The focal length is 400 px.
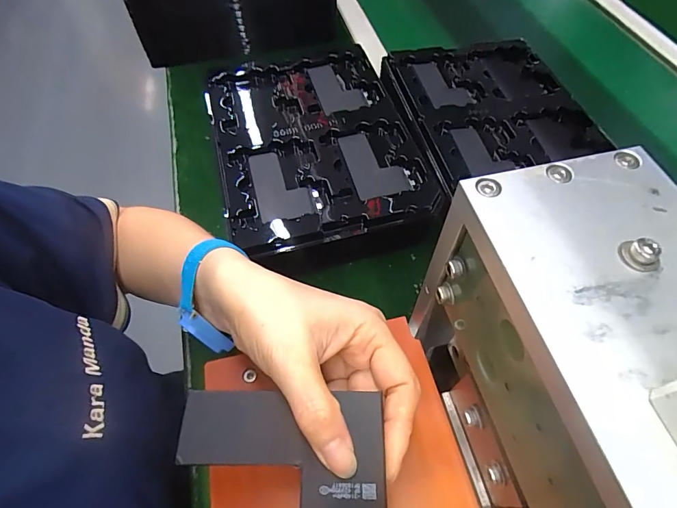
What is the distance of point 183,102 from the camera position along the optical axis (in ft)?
1.848

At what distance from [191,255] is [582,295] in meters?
0.218

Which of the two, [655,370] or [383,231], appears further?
[383,231]

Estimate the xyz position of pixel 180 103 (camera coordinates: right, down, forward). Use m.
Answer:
(-0.225, -0.215, 0.563)

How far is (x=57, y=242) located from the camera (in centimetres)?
26.7

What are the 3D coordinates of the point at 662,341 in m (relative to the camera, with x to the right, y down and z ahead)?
(0.098, 0.027, 0.120)

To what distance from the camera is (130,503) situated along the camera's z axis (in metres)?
0.198

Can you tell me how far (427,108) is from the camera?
1.608 feet

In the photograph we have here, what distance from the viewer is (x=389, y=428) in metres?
0.182

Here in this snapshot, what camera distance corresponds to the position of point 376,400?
7.49 inches

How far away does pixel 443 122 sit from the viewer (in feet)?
1.549

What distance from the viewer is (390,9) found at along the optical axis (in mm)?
985

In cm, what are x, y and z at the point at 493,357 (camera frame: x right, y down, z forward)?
(6.4, 4.3, 16.5)

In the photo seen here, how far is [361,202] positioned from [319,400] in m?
0.252

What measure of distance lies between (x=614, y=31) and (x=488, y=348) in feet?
2.455

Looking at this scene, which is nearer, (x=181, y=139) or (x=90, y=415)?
(x=90, y=415)

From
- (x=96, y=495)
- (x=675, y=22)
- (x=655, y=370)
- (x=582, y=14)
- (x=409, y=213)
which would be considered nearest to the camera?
(x=655, y=370)

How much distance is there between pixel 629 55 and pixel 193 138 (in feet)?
2.334

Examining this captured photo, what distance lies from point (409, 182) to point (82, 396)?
0.331 metres

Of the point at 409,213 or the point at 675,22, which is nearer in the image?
the point at 409,213

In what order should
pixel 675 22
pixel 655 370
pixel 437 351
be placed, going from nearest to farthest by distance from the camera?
pixel 655 370, pixel 437 351, pixel 675 22

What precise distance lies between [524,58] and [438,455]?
56.7 cm

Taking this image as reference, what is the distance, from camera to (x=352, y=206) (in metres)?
0.391
